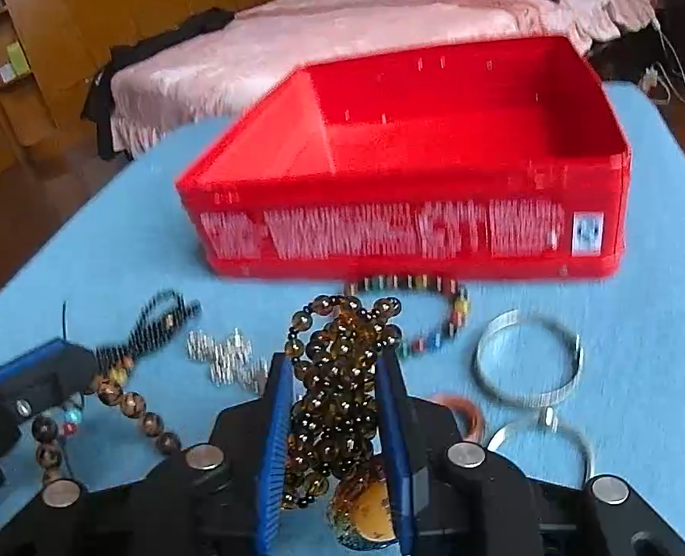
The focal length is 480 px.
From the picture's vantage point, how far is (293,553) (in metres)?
0.155

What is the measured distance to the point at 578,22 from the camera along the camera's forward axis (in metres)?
1.135

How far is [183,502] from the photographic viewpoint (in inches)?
2.64

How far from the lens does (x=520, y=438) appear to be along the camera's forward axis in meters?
0.169

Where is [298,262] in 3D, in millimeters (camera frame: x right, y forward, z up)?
(-25, 265, 8)

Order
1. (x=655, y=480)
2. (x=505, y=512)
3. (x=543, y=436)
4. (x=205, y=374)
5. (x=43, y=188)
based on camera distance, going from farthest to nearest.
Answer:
(x=43, y=188)
(x=205, y=374)
(x=543, y=436)
(x=655, y=480)
(x=505, y=512)

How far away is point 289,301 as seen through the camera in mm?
264

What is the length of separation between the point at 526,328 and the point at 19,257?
2.072 metres

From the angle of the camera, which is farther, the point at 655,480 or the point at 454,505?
the point at 655,480

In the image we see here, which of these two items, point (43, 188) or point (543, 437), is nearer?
point (543, 437)

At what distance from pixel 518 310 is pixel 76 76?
10.581 ft

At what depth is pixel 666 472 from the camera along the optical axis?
136 mm

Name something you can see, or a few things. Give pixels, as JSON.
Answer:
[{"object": "silver chain", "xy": [228, 359]}, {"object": "multicoloured bracelet", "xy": [435, 313]}, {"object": "amber bead necklace", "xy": [341, 375]}, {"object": "orange ring", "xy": [462, 406]}, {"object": "pink bed", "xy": [372, 26]}, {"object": "black bead string", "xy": [155, 328]}]

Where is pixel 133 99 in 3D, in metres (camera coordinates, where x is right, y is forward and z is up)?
(-0.692, 1.393, 0.581)

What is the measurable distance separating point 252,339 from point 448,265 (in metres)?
0.108

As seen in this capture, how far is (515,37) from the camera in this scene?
1.109ft

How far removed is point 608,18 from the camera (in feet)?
4.036

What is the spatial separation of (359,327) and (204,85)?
3.098 feet
